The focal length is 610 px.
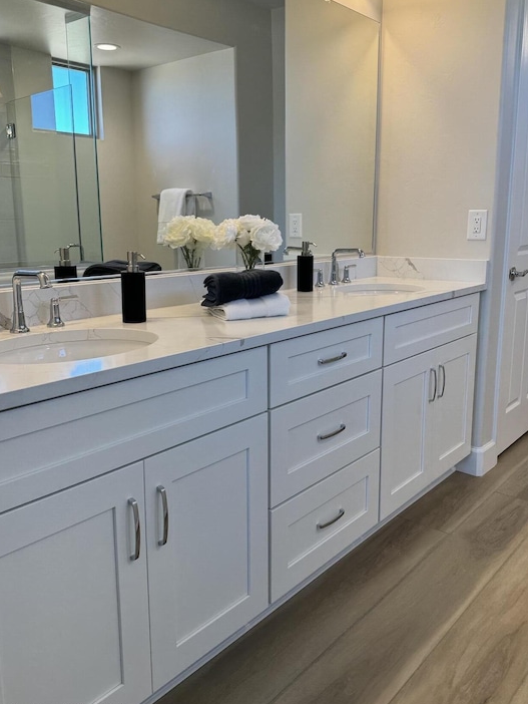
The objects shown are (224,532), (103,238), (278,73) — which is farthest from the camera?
(278,73)

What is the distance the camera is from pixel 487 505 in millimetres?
2400

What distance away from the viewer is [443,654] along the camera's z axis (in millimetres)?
1618

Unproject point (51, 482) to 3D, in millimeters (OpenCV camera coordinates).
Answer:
(-366, 224, 1058)

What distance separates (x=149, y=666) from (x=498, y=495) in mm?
1679

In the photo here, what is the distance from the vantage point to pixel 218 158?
6.47 feet

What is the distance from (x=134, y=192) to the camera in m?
1.74

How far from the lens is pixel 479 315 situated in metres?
2.52

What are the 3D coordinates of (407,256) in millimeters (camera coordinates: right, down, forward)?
(644, -431, 2707)

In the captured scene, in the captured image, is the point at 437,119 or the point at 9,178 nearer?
the point at 9,178

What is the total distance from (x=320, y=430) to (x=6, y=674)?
3.06ft

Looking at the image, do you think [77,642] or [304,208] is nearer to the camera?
[77,642]

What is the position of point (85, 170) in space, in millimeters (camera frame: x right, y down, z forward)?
(-480, -487, 1618)

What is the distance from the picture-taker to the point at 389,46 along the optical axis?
2.59 m

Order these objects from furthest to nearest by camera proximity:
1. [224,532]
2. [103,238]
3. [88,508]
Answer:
1. [103,238]
2. [224,532]
3. [88,508]

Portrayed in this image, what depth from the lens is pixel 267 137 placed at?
2.17 meters

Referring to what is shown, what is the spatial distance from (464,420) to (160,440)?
1.67 metres

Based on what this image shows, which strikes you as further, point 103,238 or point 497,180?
point 497,180

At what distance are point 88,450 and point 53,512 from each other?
4.7 inches

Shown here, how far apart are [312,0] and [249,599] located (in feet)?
6.88

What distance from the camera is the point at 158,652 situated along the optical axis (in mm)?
1320

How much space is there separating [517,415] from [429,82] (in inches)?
63.1

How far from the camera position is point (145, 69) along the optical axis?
1.70 m
